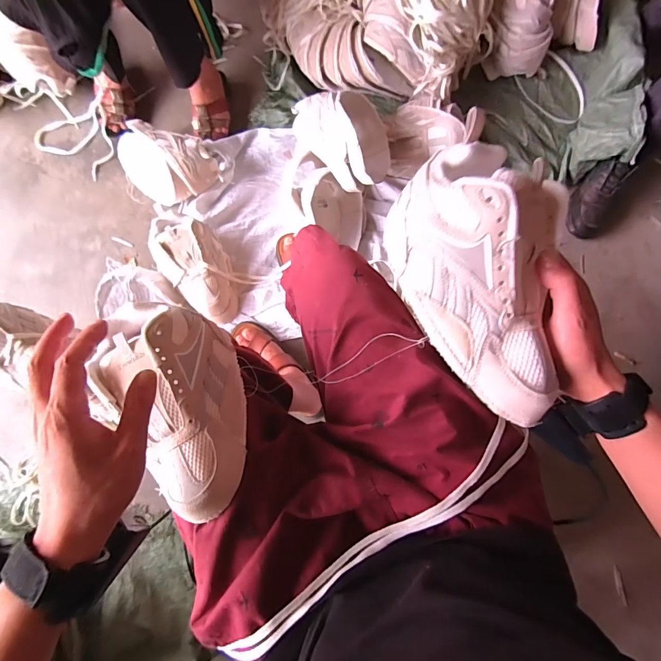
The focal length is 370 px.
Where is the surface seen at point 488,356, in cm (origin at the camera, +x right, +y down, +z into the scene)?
(12.8, 2.2, 29.9)

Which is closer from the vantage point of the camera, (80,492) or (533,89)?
(80,492)

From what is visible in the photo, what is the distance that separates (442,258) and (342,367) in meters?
0.159

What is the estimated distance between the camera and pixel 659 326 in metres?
0.929

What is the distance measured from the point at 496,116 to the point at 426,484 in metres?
0.930

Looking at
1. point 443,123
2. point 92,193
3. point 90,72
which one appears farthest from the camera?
point 92,193

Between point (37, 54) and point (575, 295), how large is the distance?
3.932ft

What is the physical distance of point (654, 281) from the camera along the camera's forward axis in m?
0.915

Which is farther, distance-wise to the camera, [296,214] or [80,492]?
[296,214]

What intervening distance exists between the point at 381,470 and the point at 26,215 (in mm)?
1056

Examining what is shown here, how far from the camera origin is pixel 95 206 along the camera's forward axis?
0.916 meters

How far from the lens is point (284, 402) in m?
0.548

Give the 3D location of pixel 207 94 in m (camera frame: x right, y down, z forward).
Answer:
(-0.295, -0.566, 0.882)

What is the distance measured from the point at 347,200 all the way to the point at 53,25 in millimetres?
596

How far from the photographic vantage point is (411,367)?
0.372 m

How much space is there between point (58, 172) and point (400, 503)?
3.567 feet

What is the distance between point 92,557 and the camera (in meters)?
0.256

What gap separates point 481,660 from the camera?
25.3 centimetres

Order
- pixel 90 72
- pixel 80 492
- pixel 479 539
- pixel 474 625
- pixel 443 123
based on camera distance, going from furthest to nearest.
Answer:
1. pixel 443 123
2. pixel 90 72
3. pixel 479 539
4. pixel 474 625
5. pixel 80 492

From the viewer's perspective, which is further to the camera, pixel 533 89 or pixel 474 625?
pixel 533 89

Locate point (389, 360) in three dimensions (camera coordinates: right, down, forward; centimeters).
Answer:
(6.1, 3.0, 37.7)

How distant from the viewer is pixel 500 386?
29.7 centimetres

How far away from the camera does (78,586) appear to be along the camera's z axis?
0.816 ft
